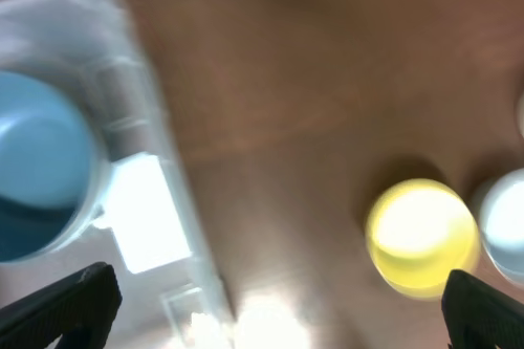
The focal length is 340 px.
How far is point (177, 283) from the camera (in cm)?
39.9
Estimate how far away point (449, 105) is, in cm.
40.7
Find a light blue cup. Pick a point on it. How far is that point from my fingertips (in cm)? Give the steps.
Where the fingertips would meet: pixel (274, 295), depth ≈ 9.5 cm
Light blue cup: pixel (19, 140), depth ≈ 35.4 cm
Forward = object depth − fingertip depth = 35.4 − 9.5 = 25.9 cm
Right of the fingertips ≈ -26.9 cm
Down from the fingertips ≈ -6.6 cm
Distance = √(forward² + right² + down²) = √(25.9² + (-26.9)² + (-6.6)²) = 37.9 cm
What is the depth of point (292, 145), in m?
0.400
